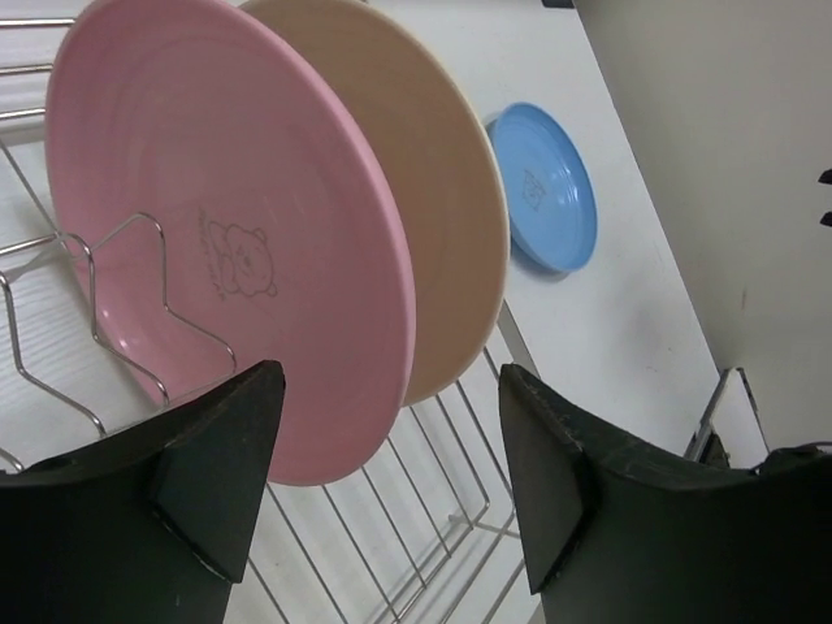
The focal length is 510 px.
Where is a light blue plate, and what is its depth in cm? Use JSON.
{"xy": [553, 215], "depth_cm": 60.6}
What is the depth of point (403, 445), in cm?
39.6
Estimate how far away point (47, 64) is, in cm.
27.7
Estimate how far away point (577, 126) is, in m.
0.708
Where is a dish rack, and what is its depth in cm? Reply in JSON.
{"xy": [406, 540], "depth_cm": 38.1}
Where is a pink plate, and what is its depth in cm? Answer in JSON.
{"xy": [189, 117], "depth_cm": 18.6}
